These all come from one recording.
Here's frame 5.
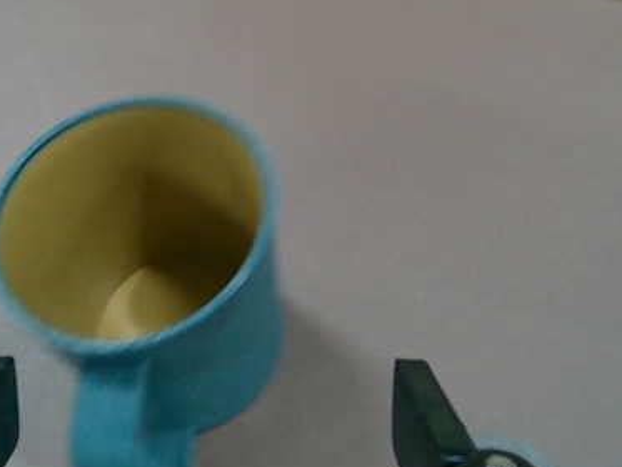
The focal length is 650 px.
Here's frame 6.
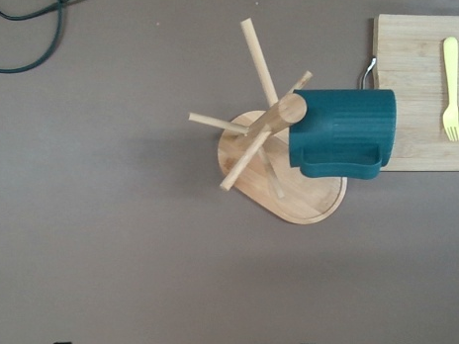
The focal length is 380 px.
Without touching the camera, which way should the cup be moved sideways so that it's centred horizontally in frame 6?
left
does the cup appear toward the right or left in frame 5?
left
